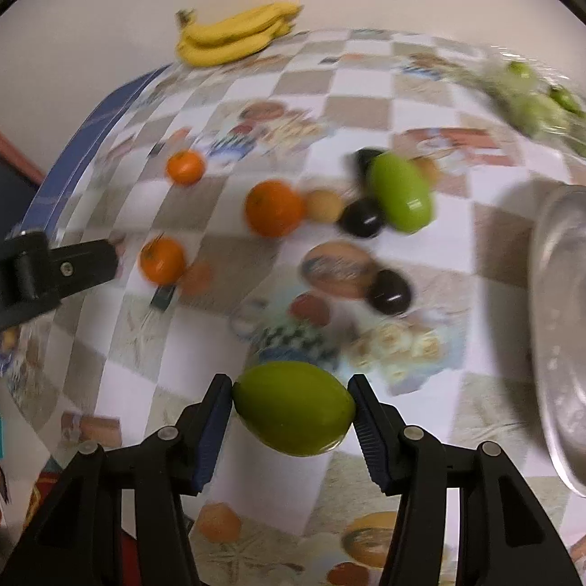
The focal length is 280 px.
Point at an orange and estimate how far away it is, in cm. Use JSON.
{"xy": [274, 208], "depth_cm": 16.2}
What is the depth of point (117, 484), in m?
0.061
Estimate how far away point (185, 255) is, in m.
0.198
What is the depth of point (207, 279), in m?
0.198
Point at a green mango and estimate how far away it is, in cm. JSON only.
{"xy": [292, 405], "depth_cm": 9.7}
